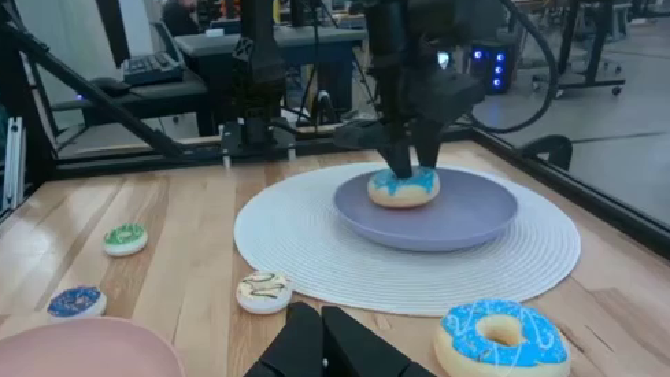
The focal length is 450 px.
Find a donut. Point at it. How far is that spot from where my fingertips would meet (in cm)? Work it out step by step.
Where the fingertips would meet: at (320, 321), depth ~ 10.9 cm
Donut: at (403, 188), depth ~ 50.8 cm
Forward = object depth - fingertip depth = 50.8 - 10.9 = 39.9 cm
Right of the fingertips ~ 13.3 cm
Down from the fingertips ~ -8.3 cm
Distance = sqrt(forward**2 + right**2 + down**2) = sqrt(39.9**2 + 13.3**2 + (-8.3)**2) = 42.9 cm
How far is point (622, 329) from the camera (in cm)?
33.4
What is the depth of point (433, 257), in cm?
43.9
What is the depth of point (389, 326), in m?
0.358
